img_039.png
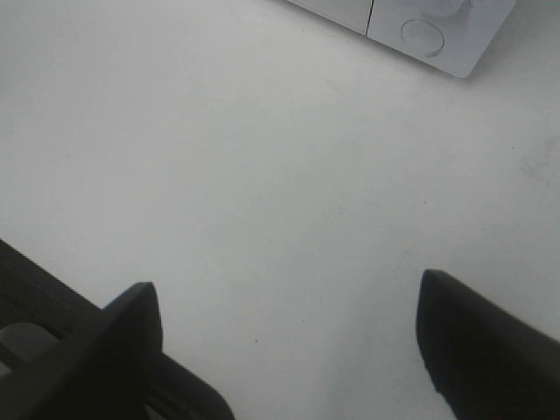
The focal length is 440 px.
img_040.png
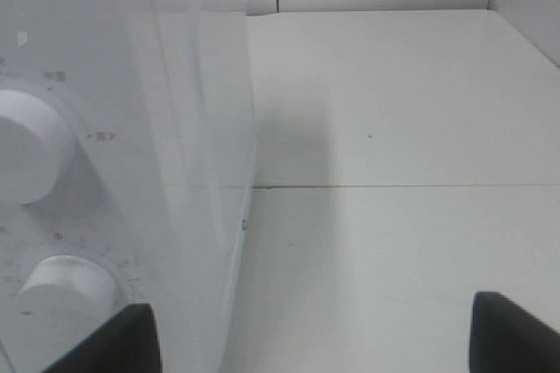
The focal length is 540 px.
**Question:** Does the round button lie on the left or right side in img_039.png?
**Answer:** right

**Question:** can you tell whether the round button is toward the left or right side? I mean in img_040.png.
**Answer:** left

